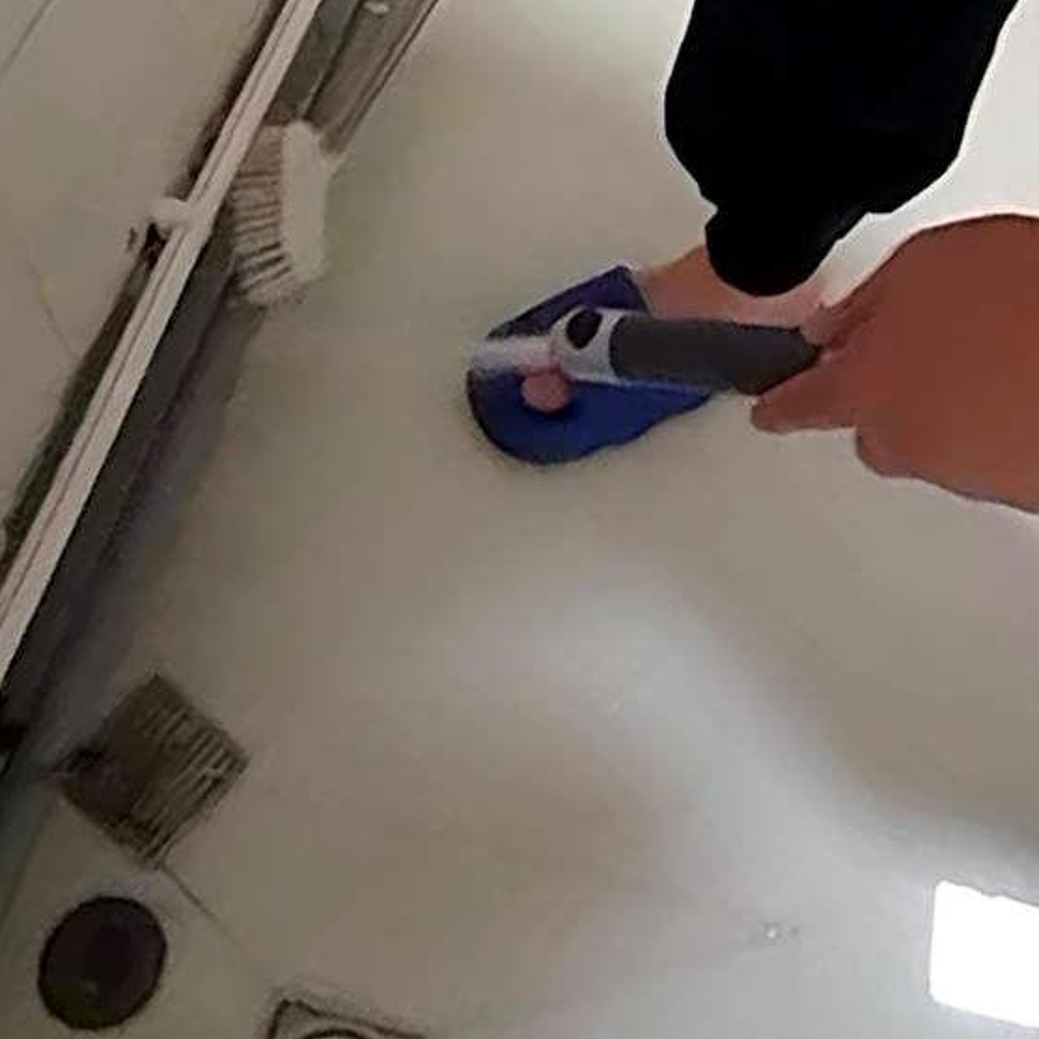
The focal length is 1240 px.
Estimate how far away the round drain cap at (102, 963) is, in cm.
73.7
